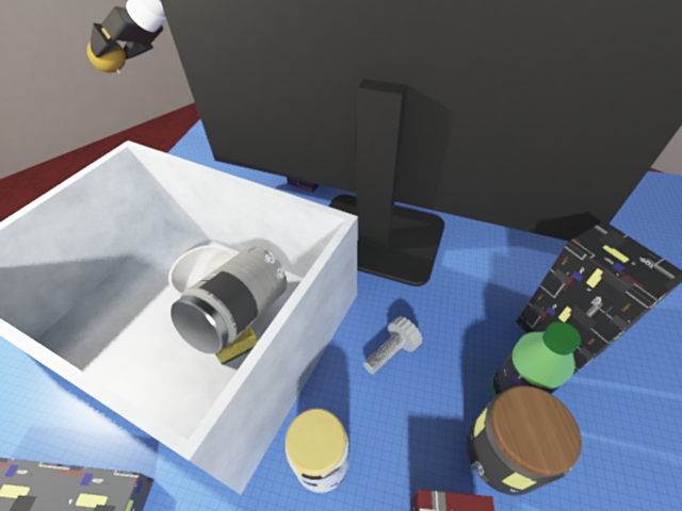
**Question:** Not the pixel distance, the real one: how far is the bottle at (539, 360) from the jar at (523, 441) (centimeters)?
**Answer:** ~8.1 cm

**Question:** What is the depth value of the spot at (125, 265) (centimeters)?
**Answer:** ~63.2 cm

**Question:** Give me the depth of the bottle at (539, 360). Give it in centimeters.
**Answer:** ~37.6 cm

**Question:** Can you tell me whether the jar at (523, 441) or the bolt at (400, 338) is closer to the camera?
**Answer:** The jar

